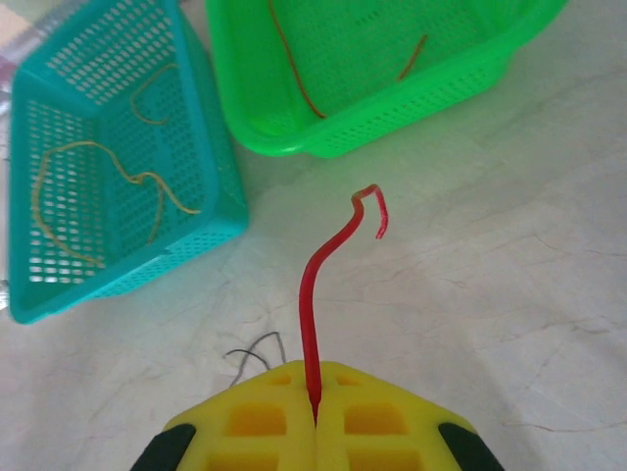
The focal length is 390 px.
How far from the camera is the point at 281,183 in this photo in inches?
15.68

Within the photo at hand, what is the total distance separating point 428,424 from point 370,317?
26.8 centimetres

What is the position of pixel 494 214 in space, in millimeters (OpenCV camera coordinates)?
(148, -18, 305)

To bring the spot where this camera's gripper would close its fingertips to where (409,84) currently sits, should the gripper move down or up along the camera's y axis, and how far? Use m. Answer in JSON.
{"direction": "up", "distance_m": 0.137}

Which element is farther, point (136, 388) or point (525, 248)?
point (136, 388)

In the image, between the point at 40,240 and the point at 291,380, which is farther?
the point at 40,240

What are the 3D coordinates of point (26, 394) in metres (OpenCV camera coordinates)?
(-0.359, 0.201, 0.486)

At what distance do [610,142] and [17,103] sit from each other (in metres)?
0.620

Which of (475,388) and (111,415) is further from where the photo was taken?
(111,415)

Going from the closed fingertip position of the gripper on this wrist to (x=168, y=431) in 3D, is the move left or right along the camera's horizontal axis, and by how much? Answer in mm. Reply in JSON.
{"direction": "left", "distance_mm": 25}

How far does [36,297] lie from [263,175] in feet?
0.848

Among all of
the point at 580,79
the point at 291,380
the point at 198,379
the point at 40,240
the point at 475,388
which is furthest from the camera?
the point at 40,240

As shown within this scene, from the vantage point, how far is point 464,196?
1.044ft

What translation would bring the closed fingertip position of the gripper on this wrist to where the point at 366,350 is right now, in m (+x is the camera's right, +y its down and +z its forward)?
(0.047, 0.060, 0.229)

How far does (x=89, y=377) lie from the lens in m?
0.448

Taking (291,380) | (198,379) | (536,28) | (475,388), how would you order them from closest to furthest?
(291,380), (536,28), (475,388), (198,379)

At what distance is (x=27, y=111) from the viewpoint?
47.4 centimetres

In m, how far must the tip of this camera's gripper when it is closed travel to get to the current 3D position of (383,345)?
0.238

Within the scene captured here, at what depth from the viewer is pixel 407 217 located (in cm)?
33.5

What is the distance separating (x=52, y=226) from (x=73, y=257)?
1.67 inches

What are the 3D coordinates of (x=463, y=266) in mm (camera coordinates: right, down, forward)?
(123, 23, 306)

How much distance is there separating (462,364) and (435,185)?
14.6 cm

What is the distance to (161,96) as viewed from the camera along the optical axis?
509mm

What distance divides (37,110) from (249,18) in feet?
0.992

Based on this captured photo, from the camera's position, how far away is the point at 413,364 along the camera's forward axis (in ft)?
0.996

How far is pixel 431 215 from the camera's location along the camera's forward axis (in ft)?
1.069

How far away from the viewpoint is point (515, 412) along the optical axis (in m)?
0.268
